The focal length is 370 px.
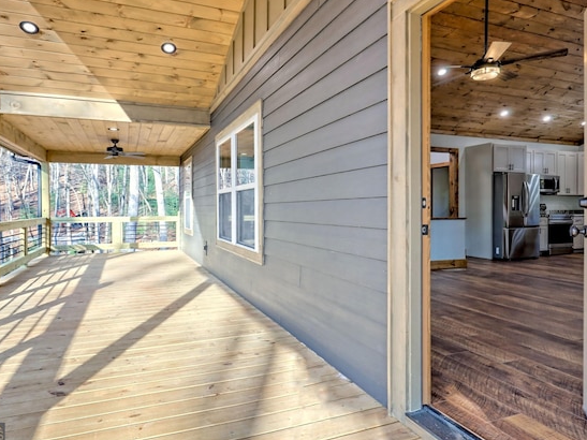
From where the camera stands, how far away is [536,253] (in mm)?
7339

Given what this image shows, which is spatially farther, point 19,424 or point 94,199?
point 94,199

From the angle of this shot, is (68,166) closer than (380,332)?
No

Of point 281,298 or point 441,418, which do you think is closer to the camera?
point 441,418

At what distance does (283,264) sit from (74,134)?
5177mm

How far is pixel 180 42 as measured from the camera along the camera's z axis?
4.16 m

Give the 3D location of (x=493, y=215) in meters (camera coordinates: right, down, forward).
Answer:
(3.84, -0.10, 7.18)

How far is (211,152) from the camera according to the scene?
5.65 m

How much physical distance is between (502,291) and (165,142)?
606cm

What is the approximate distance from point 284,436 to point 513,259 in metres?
6.91

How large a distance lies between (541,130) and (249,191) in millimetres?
7196

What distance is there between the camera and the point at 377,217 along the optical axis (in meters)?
1.92

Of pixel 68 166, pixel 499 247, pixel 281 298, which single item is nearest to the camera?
pixel 281 298

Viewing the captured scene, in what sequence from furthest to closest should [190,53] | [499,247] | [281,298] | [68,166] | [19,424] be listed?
[68,166], [499,247], [190,53], [281,298], [19,424]

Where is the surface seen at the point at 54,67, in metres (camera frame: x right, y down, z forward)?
(-2.87, -1.83, 4.26)

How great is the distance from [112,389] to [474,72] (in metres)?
4.49

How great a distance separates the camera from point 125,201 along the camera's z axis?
15895 millimetres

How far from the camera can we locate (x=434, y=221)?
5.86m

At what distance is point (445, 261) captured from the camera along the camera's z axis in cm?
605

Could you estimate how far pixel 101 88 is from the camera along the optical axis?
476 cm

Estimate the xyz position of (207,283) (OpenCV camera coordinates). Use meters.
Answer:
(-1.19, 0.88, 5.01)

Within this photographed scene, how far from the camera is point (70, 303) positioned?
391cm

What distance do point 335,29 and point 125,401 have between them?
96.5 inches
